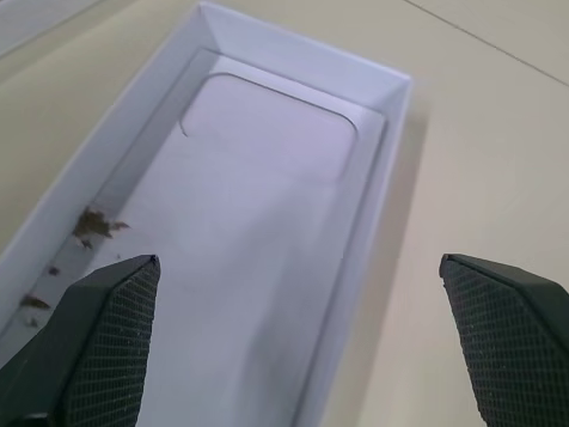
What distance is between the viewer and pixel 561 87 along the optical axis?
28.0 cm

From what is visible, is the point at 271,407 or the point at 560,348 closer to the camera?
the point at 560,348

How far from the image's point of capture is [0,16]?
189 mm

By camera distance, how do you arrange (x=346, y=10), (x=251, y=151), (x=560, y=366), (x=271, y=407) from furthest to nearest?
(x=346, y=10)
(x=251, y=151)
(x=271, y=407)
(x=560, y=366)

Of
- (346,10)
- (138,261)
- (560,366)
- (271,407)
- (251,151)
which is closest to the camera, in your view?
(560,366)

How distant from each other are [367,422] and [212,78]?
0.538ft

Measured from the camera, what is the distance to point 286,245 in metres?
0.18

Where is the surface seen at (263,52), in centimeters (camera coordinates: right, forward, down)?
(-1.0, 22.3, -7.5)

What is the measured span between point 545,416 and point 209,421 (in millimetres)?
102

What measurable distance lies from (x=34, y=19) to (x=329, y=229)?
0.16 metres

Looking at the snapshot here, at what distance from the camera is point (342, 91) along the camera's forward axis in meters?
0.23

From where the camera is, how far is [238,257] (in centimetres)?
17.5

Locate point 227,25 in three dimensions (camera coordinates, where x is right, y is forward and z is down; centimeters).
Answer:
(-2.6, 22.1, -8.6)

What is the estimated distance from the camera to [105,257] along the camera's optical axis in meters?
0.16

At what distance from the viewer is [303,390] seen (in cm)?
14.9

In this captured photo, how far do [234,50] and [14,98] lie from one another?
0.10 metres

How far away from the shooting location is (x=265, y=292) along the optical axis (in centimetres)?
16.9

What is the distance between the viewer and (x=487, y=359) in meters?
0.08

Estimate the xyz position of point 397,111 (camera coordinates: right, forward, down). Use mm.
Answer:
(51, 218, -46)

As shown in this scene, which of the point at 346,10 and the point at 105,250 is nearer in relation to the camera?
the point at 105,250

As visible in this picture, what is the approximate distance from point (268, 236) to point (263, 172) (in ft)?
0.10

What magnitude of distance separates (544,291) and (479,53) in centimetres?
24.2
